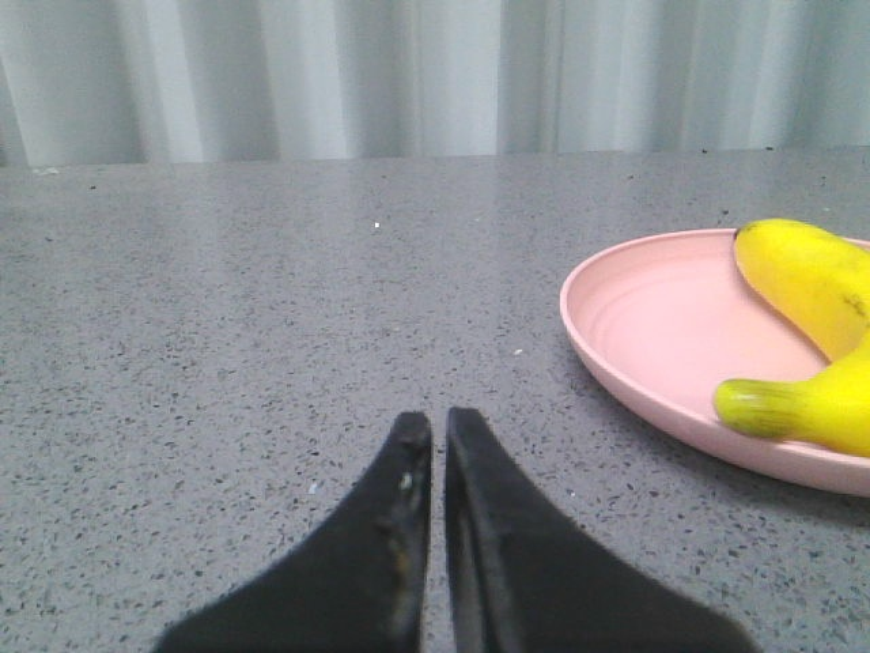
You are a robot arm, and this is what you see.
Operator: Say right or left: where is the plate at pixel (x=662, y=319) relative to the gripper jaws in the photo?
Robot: Right
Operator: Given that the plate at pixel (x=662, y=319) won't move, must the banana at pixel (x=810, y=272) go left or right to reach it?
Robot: Left
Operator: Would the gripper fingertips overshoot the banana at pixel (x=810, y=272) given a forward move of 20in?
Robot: Yes
